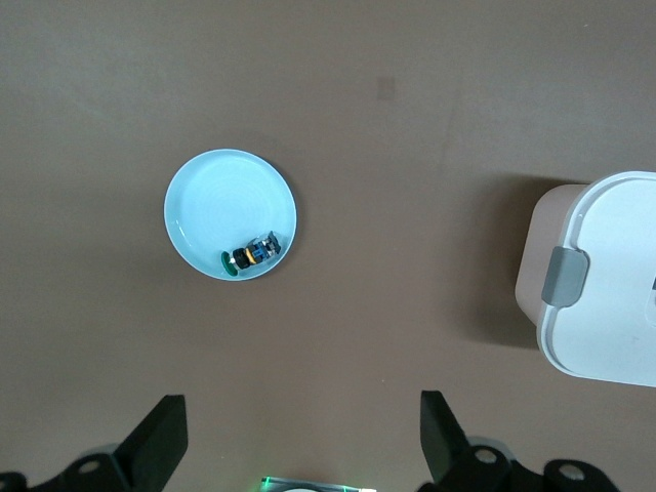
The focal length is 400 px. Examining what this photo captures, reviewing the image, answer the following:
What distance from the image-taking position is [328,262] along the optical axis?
58.8 cm

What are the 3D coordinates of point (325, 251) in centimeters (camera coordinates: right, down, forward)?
(-0.8, 0.2, 58.4)

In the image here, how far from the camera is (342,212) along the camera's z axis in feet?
1.88

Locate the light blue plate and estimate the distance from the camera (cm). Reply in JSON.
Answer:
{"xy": [204, 204], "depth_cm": 56.8}

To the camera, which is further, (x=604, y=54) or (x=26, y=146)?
(x=26, y=146)

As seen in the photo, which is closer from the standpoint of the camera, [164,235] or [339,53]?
[339,53]

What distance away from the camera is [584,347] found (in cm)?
44.6

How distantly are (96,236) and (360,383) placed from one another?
46.1 centimetres

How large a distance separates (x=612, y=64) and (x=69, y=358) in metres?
0.90

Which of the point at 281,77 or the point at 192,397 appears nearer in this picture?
the point at 281,77

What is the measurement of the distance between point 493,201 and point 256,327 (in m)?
0.40

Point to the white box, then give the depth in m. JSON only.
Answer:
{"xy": [605, 308], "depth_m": 0.435}

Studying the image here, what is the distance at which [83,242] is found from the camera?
59.1 cm

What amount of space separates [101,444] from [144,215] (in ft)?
1.33

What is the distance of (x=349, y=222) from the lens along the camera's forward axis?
574mm

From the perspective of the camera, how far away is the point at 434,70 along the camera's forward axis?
527mm

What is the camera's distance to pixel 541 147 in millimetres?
545

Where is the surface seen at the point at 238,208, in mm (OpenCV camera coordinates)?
(-133, -60, 568)

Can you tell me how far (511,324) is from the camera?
60.3 cm
